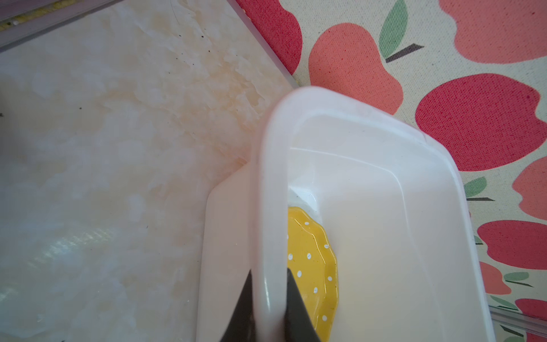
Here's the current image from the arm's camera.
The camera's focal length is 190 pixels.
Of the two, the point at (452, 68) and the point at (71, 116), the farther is the point at (452, 68).
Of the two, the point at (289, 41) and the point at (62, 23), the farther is the point at (289, 41).
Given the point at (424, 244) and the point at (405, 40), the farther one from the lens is the point at (405, 40).
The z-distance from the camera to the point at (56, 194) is 163 millimetres.
